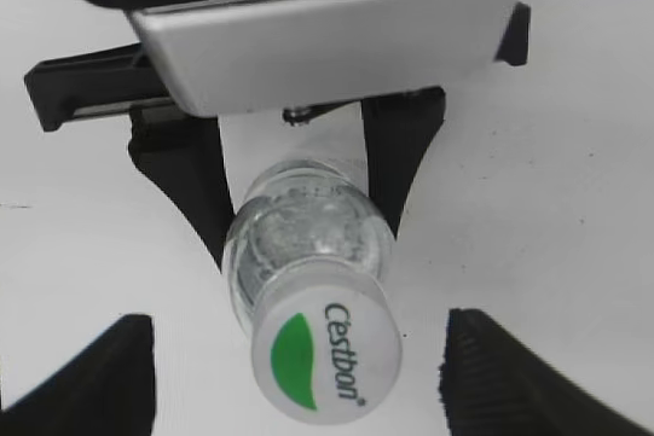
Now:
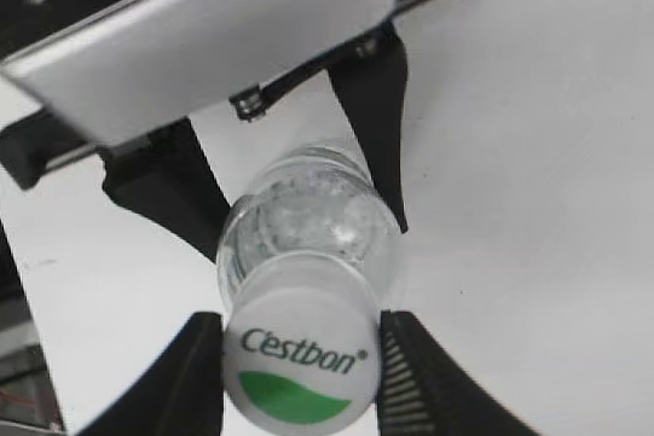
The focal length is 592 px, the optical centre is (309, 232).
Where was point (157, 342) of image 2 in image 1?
[113, 315]
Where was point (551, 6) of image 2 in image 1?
[570, 98]
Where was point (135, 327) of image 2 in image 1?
[95, 295]
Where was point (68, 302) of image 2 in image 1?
[32, 253]
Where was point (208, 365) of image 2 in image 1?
on the gripper
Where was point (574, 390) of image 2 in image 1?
out of view
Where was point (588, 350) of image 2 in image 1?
hidden
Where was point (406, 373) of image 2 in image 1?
on the gripper
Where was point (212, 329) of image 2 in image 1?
on the gripper
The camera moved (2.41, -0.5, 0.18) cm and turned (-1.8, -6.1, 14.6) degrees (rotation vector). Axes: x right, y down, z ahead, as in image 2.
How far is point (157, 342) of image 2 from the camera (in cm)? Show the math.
Same point in image 1: (113, 315)
Lens distortion: small
Without the rotation = (113, 315) rotated by (1.8, 6.1, -14.6) degrees = (205, 332)
Parallax in x = 205 - 157 = 48 px
Pixels from centre = 205 - 309 = -104 px
Depth = (focal length * move right - pixels from centre * move ahead) / parallax = (592 * 2.41 - (-104) * 0.18) / 48 = (1426.72 - (-18.72)) / 48 = 1445.44 / 48 = 30.1 cm
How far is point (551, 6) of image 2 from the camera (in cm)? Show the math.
Same point in image 1: (570, 98)
Lens distortion: small
Without the rotation = (570, 98) rotated by (1.8, 6.1, -14.6) degrees = (603, -3)
Parallax in x = 603 - 551 = 52 px
Pixels from centre = 603 - 309 = 294 px
Depth = (focal length * move right - pixels from centre * move ahead) / parallax = (592 * 2.41 - 294 * 0.18) / 52 = (1426.72 - 52.92) / 52 = 1373.8 / 52 = 26.4 cm
